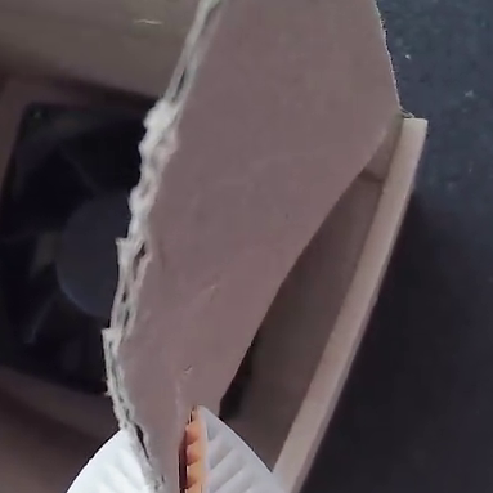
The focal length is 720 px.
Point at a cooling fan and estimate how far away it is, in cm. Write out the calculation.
Position in the image: (72, 252)
Opposite edges: (36, 373), (78, 109)
Apparent size = sqrt((78 - 36)^2 + (373 - 109)^2) = 267 px
Physical size: about 9.3 cm
Depth = focal length * physical size / apparent size = 720 * 9.3 / 267 = 25.1 cm
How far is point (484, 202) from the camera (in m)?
0.222
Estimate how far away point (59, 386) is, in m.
0.270
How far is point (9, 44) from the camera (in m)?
0.215
